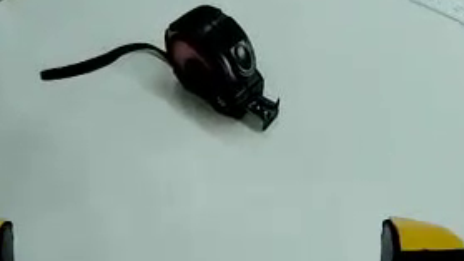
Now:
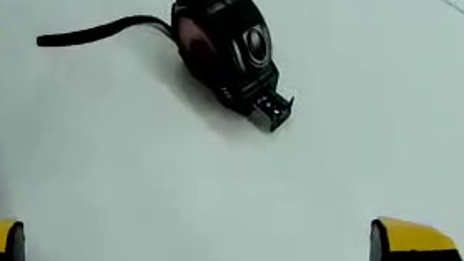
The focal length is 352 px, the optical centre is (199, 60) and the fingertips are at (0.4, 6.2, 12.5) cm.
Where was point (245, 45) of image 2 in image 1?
[233, 58]
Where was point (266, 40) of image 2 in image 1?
[251, 52]
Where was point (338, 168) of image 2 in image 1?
[326, 156]
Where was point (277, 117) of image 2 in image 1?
[267, 117]
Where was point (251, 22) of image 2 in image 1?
[237, 38]
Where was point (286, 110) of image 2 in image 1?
[274, 110]
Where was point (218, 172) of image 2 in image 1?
[222, 170]
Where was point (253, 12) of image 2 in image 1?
[237, 29]
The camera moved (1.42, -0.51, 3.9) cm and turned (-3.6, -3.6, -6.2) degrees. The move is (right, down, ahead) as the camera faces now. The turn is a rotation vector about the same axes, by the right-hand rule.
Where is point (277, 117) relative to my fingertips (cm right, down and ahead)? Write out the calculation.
In image 1: (267, 117)
Lens distortion: small
Without the rotation = (267, 117) rotated by (3.6, 3.6, 6.2) degrees = (284, 103)
Disparity in y = 103 − 117 = -14 px
Pixels from centre = 103 − 60 = 43 px
Depth = (focal length × move down − pixels from centre × move ahead) ÷ disparity = (352 × (-0.51) − 43 × 3.9) ÷ (-14) = (-179.52 − 167.7) ÷ (-14) = -347.22 ÷ (-14) = 24.8 cm
Right of the camera ≈ 5.7 cm
Down from the camera ≈ 4.2 cm
Offset = (right, down, depth) − fingertips = (5.7, 4.2, 24.8) − (0.4, 6.2, 12.5) = (5.3, -2.0, 12.3) cm
Between the fingers? no
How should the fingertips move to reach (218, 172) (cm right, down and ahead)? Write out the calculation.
In image 1: (222, 170)
Lens distortion: small
Without the rotation = (222, 170) rotated by (3.6, 3.6, 6.2) degrees = (233, 150)
Disparity in y = 150 − 172 = -22 px
Pixels from centre = 150 − 60 = 90 px
Depth = (focal length × move down − pixels from centre × move ahead) ÷ disparity = (352 × (-0.51) − 90 × 3.9) ÷ (-22) = (-179.52 − 351) ÷ (-22) = -530.52 ÷ (-22) = 24.1 cm
Right of the camera ≈ 1.4 cm
Down from the camera ≈ 7.9 cm
Offset = (right, down, depth) − fingertips = (1.4, 7.9, 24.1) − (0.4, 6.2, 12.5) = (1.0, 1.7, 11.6) cm
Between the fingers? no
